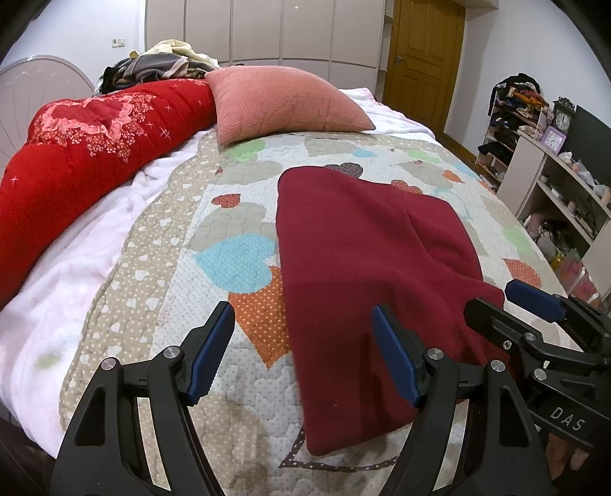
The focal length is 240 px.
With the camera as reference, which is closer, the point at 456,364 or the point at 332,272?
the point at 456,364

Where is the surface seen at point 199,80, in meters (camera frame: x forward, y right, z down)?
(0.580, -0.344, -0.568)

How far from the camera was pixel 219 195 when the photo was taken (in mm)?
346

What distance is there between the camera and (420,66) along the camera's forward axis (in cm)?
189.7

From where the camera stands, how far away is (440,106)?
2.274m

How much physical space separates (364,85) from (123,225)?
2178mm

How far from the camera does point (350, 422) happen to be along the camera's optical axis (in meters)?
0.103

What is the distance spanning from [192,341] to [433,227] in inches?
8.16

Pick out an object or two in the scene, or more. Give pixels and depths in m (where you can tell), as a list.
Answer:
- heart-patterned quilt [237, 214]: 0.311 m
- dark red garment [363, 275]: 0.156 m
- rolled red duvet [88, 153]
- pink cushion [283, 101]: 0.454 m
- wooden door [424, 57]

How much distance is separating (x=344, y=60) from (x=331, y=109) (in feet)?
5.410

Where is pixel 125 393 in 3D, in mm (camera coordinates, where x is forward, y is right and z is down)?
(55, -64, 52)

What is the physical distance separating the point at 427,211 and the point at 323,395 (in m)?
0.193

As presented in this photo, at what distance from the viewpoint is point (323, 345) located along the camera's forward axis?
133 millimetres

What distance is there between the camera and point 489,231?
312 millimetres

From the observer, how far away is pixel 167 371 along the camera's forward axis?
0.062 meters

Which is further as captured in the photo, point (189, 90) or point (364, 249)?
point (189, 90)

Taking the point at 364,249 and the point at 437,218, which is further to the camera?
the point at 437,218

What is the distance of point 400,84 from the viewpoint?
6.933 ft
